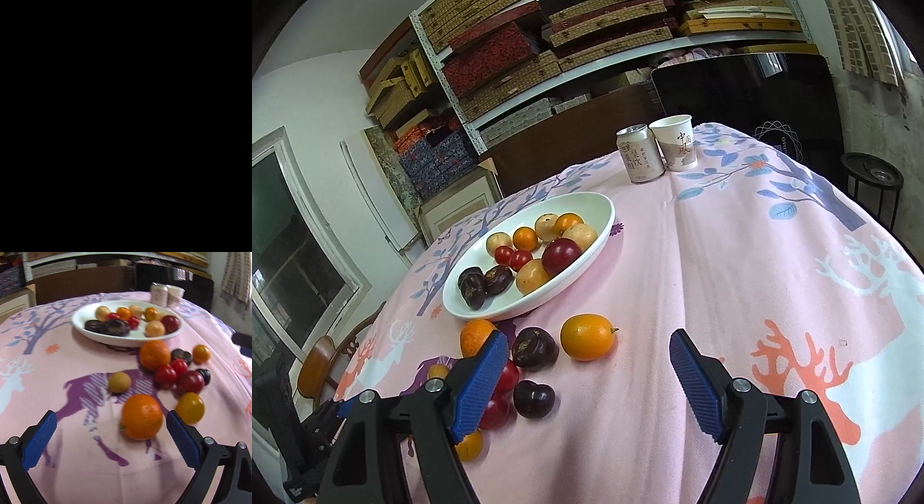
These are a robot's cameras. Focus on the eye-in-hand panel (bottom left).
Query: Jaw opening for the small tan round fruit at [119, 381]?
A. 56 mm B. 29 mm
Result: B
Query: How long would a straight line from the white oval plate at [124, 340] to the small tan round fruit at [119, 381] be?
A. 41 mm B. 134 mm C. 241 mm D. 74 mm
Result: D
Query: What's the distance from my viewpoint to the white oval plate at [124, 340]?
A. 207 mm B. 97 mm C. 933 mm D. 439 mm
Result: A
